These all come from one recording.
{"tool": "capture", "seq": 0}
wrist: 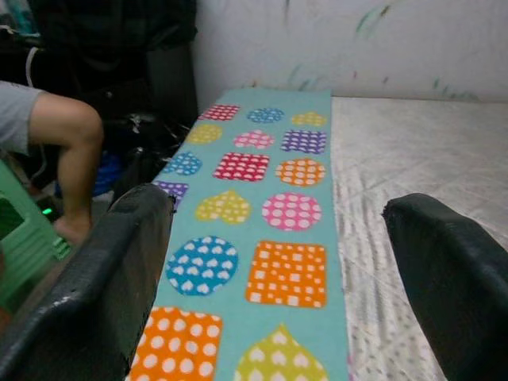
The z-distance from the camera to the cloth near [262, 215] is 28 inches.
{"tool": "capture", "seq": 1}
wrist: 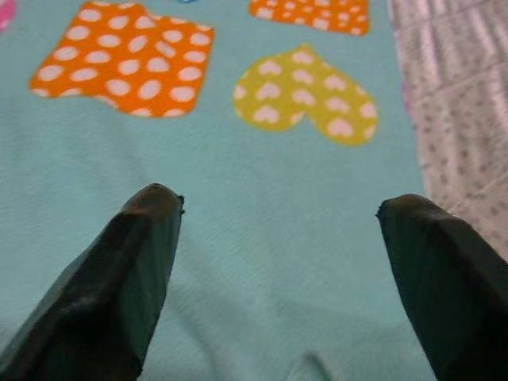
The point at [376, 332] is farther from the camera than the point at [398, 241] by 4 inches.
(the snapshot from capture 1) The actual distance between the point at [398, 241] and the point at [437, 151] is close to 9 inches.
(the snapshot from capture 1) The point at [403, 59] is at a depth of 14 inches.
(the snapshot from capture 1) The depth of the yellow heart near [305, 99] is 11 inches.
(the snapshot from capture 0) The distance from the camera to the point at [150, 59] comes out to 41 inches.
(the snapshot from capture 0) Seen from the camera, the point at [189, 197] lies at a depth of 30 inches.
